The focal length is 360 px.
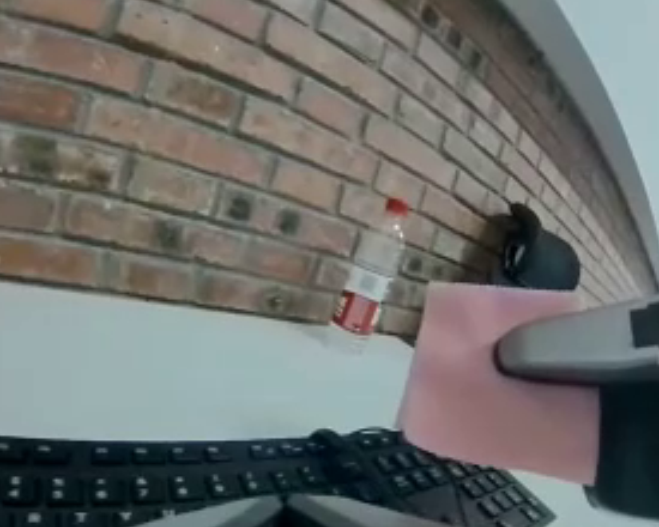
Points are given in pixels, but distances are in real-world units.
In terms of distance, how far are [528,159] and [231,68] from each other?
28.61 inches

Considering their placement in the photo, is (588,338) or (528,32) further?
(528,32)

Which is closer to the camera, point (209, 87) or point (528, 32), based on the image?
point (209, 87)

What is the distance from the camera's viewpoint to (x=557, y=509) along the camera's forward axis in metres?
0.279

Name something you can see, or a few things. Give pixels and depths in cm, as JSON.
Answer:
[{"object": "keyboard", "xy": [25, 497], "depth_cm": 9.5}, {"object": "cloth", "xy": [485, 377], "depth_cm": 17.5}]

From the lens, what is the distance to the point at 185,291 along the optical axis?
46.3 cm

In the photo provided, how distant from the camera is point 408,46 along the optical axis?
1.866 ft

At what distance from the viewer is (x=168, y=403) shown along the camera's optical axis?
0.807ft

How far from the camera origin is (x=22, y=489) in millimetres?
98

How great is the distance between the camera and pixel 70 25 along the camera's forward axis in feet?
1.016

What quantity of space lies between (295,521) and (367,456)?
0.516 ft

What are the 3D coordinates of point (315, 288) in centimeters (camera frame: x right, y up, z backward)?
(-2.3, -4.0, -58.5)

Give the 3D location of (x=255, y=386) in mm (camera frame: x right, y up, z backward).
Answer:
(-69, -117, -322)

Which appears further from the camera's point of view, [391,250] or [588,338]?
[391,250]

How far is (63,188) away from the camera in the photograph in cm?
34.8

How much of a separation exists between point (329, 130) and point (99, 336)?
1.351 feet

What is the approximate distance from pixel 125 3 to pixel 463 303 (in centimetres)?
45.9

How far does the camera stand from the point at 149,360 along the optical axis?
29.5 centimetres
